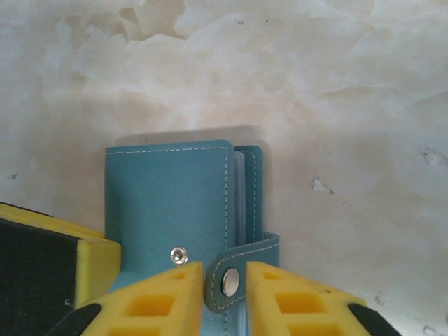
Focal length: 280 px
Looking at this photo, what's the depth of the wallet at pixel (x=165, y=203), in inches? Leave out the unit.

4.9

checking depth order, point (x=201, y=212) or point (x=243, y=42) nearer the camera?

point (x=201, y=212)

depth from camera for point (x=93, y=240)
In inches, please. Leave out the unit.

4.5

